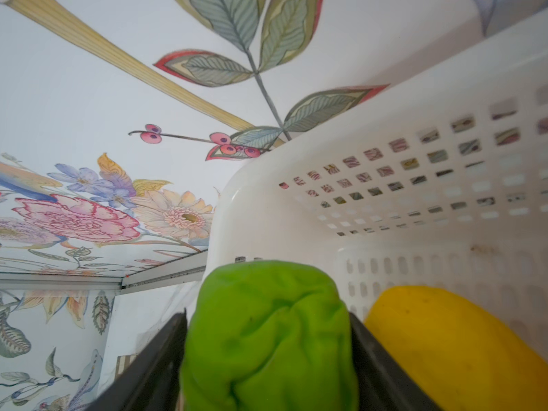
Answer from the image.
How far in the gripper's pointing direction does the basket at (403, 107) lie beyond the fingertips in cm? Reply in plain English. 3.1 cm forward.
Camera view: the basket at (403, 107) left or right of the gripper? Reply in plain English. For the basket at (403, 107), it's right.
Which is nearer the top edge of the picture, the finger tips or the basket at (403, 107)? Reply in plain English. The basket at (403, 107) is closer to the top edge than the finger tips.
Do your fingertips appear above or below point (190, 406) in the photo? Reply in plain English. In the photo, the fingertips are above point (190, 406).
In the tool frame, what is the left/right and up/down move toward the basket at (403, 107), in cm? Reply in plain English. The gripper should go 5.3 cm right and 7.7 cm up.
